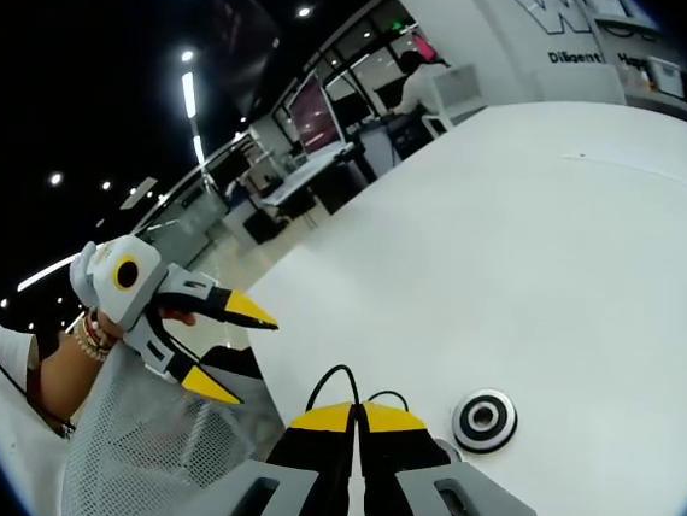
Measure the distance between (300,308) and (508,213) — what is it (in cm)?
31.9

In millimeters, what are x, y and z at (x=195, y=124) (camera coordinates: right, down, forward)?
(-2468, -2249, 3318)

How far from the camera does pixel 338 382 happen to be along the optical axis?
22.6 centimetres

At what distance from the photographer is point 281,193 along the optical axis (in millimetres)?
693

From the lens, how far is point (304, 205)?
11.320 ft

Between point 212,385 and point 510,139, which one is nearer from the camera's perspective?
point 212,385

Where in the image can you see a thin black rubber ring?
(328, 382)

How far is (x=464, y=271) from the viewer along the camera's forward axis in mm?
250

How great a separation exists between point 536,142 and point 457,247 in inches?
14.99

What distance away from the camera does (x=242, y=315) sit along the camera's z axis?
19.8cm

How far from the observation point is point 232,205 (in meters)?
3.58

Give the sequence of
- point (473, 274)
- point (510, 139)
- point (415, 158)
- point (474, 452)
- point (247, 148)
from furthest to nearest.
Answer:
point (247, 148), point (415, 158), point (510, 139), point (473, 274), point (474, 452)

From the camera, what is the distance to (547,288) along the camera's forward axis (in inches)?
6.84

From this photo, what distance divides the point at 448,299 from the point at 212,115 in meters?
4.85

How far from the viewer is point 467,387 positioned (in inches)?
6.15

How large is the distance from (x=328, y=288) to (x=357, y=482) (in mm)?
264

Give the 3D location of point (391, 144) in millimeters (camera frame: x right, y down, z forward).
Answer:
(384, -957, 1960)

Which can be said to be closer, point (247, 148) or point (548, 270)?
point (548, 270)
